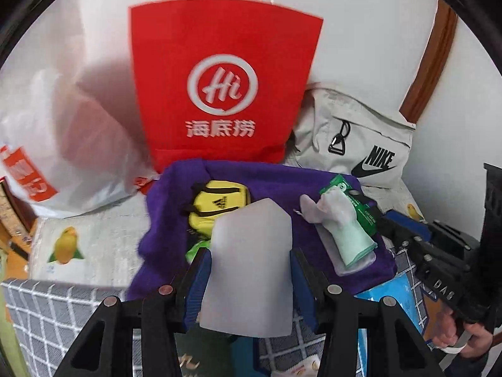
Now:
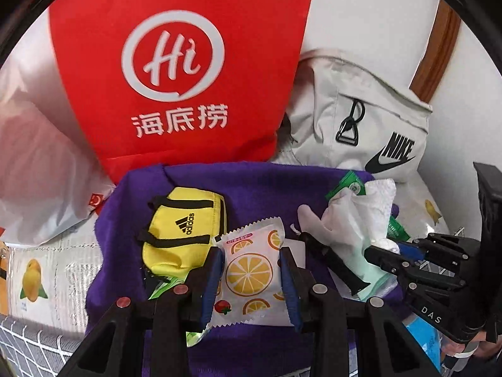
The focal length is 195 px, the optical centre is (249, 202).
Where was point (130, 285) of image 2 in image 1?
[174, 241]
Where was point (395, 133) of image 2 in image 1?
[376, 146]
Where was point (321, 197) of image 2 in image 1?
[317, 192]
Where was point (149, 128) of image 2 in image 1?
[198, 131]
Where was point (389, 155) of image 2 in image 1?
[371, 164]
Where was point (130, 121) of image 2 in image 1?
[184, 124]
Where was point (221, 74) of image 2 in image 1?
[254, 102]
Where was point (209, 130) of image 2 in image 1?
[240, 137]
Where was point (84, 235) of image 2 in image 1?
[130, 207]
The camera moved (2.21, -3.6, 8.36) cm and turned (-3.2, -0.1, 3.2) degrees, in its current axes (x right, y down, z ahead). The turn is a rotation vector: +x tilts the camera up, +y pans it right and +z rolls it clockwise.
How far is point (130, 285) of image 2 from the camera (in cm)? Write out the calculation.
Match in image 1: (174, 241)
Lens distortion: too large to triangulate
Estimated depth ≈ 14.6 cm
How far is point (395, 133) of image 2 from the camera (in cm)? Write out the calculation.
Match in image 1: (376, 146)
Lens distortion: too large to triangulate
Estimated depth ≈ 21.7 cm
